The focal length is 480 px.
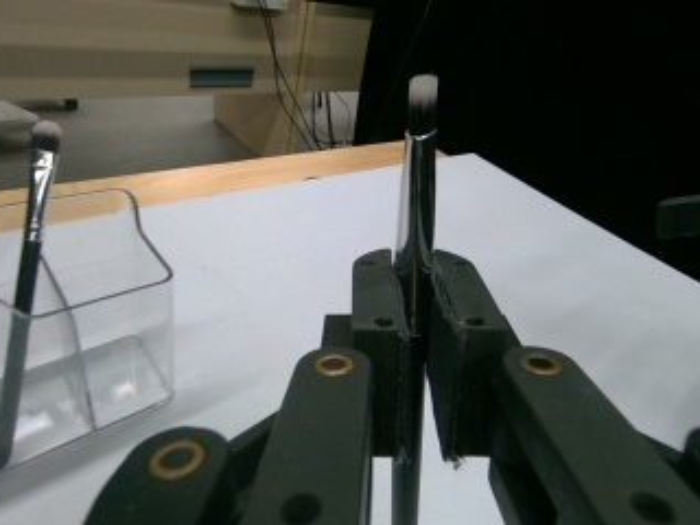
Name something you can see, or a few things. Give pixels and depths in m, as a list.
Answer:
- brush (416, 165): 0.089 m

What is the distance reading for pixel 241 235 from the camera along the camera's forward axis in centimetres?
40.0

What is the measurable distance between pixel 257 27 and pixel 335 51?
13.03 inches

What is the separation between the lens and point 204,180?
1.655ft

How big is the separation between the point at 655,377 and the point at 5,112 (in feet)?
6.236

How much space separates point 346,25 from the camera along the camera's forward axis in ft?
5.426

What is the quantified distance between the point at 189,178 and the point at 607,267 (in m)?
0.445

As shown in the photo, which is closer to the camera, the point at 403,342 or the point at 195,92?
the point at 403,342

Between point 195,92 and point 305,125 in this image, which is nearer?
point 195,92

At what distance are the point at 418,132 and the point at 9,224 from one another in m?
0.207

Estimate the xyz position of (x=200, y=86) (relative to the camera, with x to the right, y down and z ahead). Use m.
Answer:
(-0.462, -0.544, 1.466)

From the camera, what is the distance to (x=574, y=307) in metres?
0.412

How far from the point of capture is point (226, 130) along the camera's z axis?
2.079 metres

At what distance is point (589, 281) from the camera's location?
45.4 centimetres

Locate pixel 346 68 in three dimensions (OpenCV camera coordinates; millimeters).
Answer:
(-11, -724, 1768)

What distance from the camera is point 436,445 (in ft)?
0.889

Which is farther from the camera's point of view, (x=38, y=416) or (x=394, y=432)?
(x=38, y=416)

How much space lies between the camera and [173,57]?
1.368 metres
